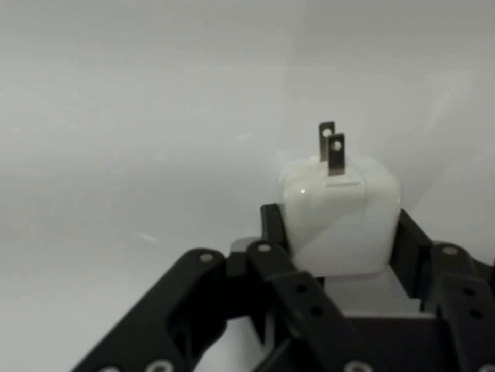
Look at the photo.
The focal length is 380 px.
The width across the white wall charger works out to 4.5 centimetres.
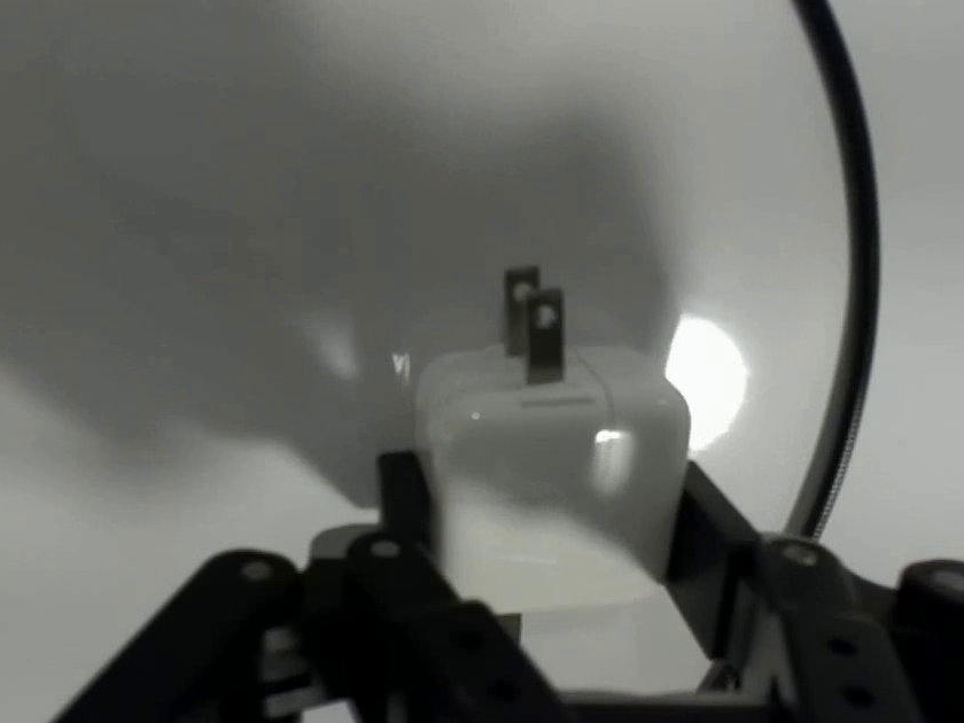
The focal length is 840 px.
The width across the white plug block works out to 4.6 centimetres.
